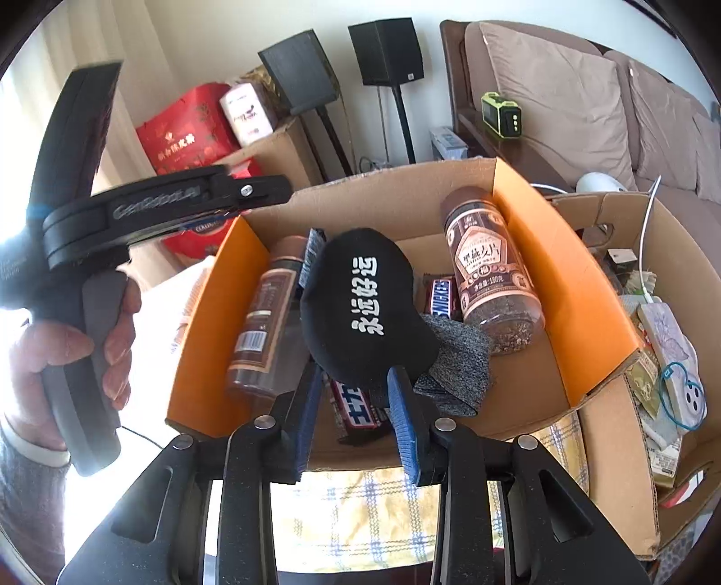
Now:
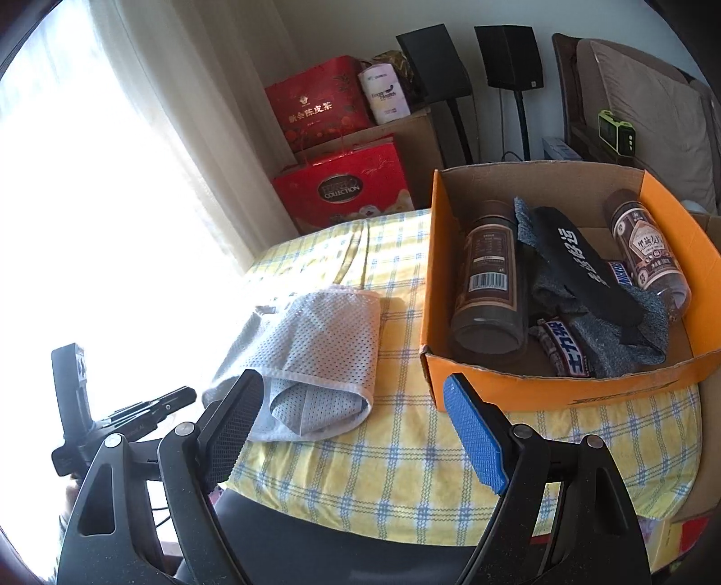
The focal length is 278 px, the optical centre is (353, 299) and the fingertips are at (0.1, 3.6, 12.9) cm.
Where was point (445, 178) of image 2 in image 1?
[250, 220]
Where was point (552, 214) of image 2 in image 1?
[353, 242]
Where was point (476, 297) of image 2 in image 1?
[234, 359]
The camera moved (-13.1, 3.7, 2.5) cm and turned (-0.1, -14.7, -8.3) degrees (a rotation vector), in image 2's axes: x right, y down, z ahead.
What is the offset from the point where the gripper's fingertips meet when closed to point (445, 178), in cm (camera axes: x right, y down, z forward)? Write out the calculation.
In image 1: (250, 220)
Lens distortion: too large to triangulate
Estimated depth ≈ 28.5 cm
Right of the camera ≈ 10.6 cm
Down from the camera ≈ -13.9 cm
Offset = (right, down, depth) − fingertips = (10.6, -13.9, 28.5) − (0.1, 3.6, 12.9) = (10.5, -17.5, 15.6) cm
Would closing now pinch that exact spot? no
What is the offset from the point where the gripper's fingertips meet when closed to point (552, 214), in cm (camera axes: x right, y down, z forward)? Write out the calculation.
In image 1: (353, 242)
Lens distortion: too large to triangulate
Estimated depth ≈ 22.3 cm
Right of the camera ≈ 20.6 cm
Down from the camera ≈ -8.7 cm
Offset = (right, down, depth) − fingertips = (20.6, -8.7, 22.3) − (0.1, 3.6, 12.9) = (20.5, -12.3, 9.4) cm
Would closing now pinch that exact spot? no
